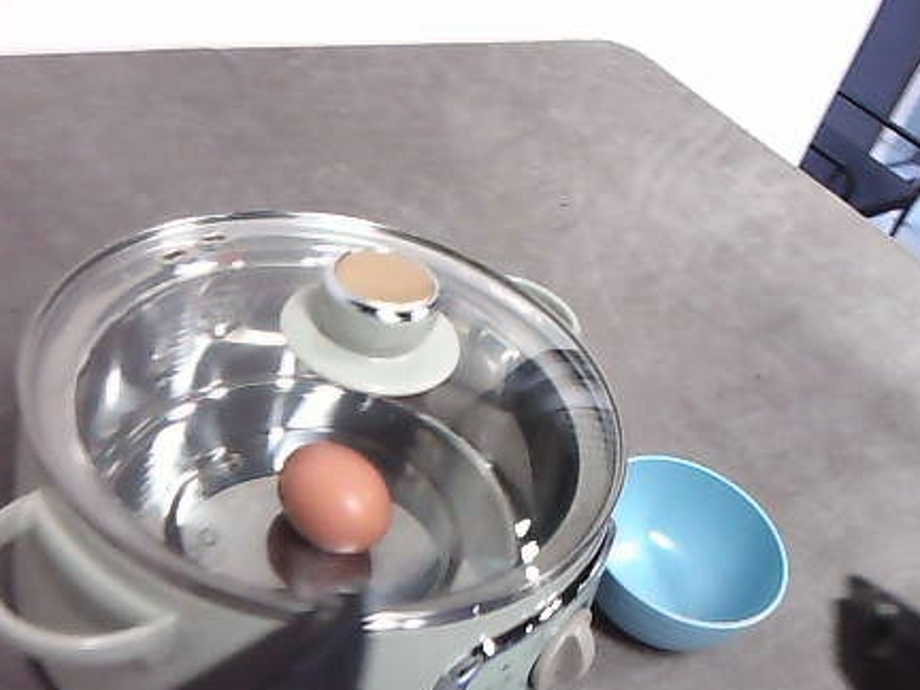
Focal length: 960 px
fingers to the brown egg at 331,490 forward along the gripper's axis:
274 mm
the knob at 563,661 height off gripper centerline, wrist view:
Down by 165 mm
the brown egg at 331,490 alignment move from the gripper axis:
Left by 121 mm, then down by 109 mm
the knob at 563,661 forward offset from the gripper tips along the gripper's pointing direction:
226 mm
